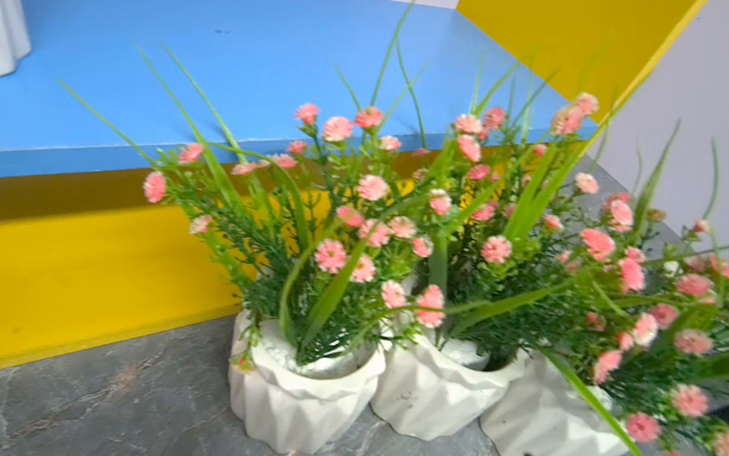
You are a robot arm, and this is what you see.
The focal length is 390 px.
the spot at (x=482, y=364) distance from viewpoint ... 23.5 cm
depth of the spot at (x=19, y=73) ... 16.7 cm
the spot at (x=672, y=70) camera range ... 59.7 cm
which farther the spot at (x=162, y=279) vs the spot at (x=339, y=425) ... the spot at (x=162, y=279)
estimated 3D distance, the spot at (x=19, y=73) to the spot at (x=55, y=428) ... 17.3 cm
